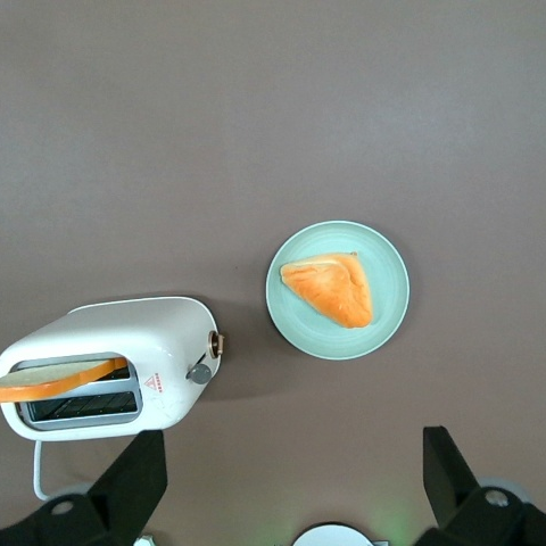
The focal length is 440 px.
1. Would someone who claims the toaster lies right of the image centre be mistaken?
yes
2. If the image were mirrored left-to-right, which side would the toaster be on relative to the triangular pastry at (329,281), left or right?
right
